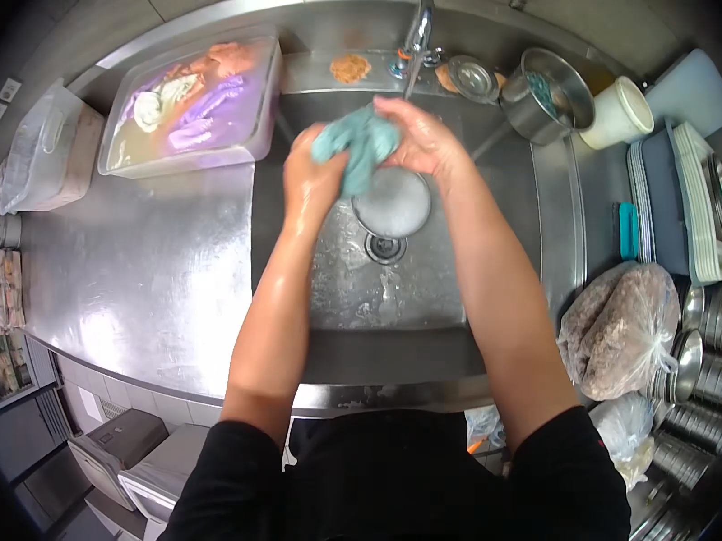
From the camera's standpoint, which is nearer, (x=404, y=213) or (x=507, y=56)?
(x=507, y=56)

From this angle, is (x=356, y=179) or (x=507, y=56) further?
(x=507, y=56)

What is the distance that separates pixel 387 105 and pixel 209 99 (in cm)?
28.6

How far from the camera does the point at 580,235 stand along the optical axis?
419mm

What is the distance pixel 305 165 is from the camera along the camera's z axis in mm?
283

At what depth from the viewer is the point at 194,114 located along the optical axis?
33.3 cm

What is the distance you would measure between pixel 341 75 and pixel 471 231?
37.1cm

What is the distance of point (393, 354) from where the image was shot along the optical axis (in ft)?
2.379

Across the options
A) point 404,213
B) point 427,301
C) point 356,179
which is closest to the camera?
point 356,179

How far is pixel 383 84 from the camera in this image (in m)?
0.430

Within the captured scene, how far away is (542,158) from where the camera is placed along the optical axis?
42.4 cm

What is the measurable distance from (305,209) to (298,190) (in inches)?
0.90

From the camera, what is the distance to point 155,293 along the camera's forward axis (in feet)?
1.402

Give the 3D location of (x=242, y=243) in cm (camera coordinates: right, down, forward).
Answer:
(-19.6, -4.4, 42.8)

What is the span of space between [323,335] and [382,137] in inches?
23.03

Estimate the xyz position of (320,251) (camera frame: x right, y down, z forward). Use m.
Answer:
(-0.114, -0.053, 0.767)

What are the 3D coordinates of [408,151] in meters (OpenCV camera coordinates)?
(0.063, -0.161, 0.347)

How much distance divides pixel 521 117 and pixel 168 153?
622mm

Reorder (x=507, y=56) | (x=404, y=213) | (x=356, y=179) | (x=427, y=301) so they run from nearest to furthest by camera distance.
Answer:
(x=356, y=179) → (x=507, y=56) → (x=404, y=213) → (x=427, y=301)

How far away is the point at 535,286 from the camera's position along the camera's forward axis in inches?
9.76

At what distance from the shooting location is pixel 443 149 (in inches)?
11.69

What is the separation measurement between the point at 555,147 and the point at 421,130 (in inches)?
14.02
